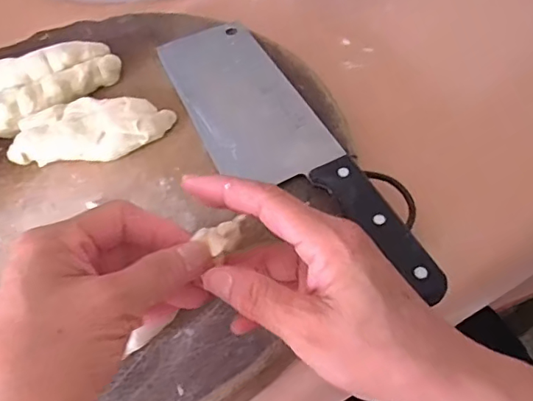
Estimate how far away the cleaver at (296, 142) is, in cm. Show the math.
Opposite edges: (205, 29), (432, 306)
Actual size ≈ 24.6 cm
Size in pixels = √((432 − 205)² + (306 − 29)²) = 358 px
Focal length ≈ 530 px
Distance = focal length × actual size / size in pixels = 530 × 24.6 / 358 = 36.4 cm
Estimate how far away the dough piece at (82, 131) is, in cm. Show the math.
Opposite edges: (16, 134), (175, 122)
Actual size ≈ 11.6 cm
Size in pixels = √((175 − 16)² + (134 − 122)²) = 159 px
Distance = focal length × actual size / size in pixels = 530 × 11.6 / 159 = 38.7 cm
